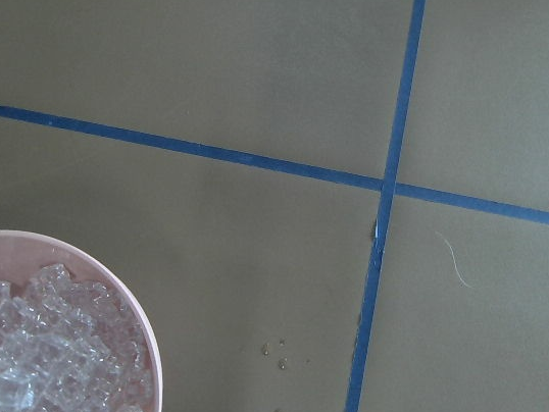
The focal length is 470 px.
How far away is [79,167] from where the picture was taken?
0.39 meters

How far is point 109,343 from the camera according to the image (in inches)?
13.39

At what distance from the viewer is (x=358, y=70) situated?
1.332 feet

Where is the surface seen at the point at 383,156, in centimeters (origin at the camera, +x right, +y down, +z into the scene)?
(9.1, -4.2, 39.6)

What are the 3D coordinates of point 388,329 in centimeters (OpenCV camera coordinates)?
(9.0, 9.9, 37.8)

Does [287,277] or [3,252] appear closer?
[3,252]

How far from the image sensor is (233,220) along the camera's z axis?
38.8cm

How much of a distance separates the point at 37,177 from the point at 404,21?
1.122 feet

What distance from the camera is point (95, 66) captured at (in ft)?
1.32

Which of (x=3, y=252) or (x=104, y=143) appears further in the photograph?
(x=104, y=143)

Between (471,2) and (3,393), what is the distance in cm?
47.5

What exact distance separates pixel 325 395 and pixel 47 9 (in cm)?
40.2

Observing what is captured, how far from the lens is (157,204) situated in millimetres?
389

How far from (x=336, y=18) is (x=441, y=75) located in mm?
104

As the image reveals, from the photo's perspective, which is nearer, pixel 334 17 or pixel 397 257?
pixel 397 257

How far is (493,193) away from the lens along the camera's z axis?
393 millimetres

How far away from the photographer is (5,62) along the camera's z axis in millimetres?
404

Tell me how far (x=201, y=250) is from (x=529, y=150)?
0.29m

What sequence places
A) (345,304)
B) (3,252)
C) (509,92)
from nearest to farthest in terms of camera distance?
(3,252)
(345,304)
(509,92)

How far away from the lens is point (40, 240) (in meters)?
0.29

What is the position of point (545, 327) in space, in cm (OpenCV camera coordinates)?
(21.7, 9.7, 38.0)

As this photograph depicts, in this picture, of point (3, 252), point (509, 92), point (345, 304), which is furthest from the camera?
point (509, 92)

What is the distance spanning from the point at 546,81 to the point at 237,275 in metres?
0.31
